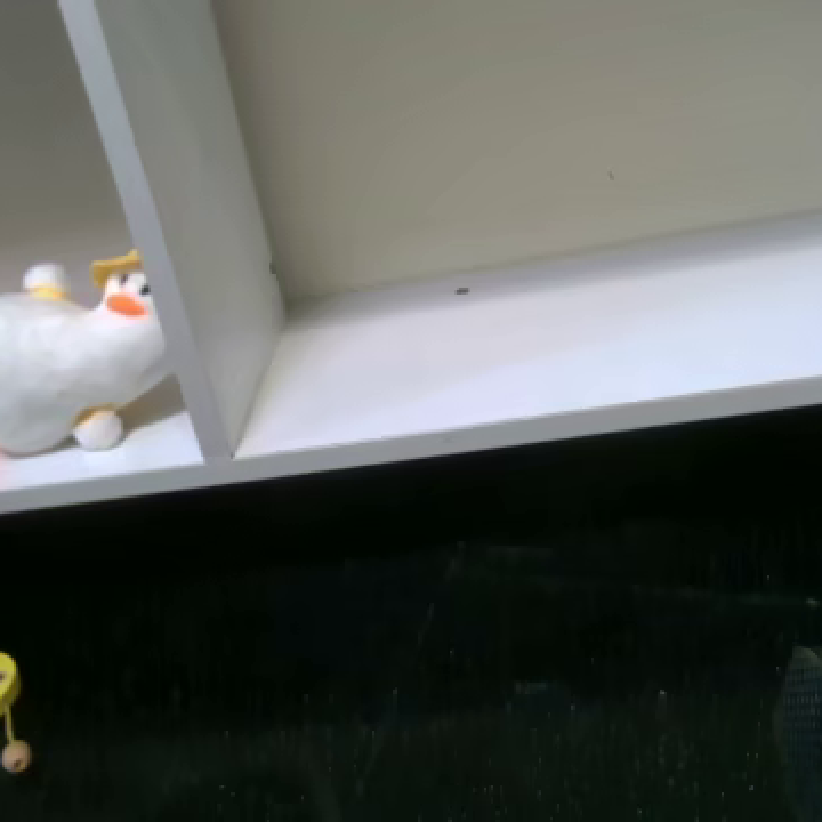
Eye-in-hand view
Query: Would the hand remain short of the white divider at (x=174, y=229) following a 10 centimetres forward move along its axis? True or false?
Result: True.
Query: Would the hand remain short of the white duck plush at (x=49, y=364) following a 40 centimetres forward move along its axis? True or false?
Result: False.
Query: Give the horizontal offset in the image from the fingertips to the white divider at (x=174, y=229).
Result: About 7.0 centimetres to the left.
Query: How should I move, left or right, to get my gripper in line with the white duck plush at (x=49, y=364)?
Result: Left.
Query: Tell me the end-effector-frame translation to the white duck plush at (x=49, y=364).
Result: It's 13.7 centimetres to the left, 6.3 centimetres down and 23.8 centimetres forward.
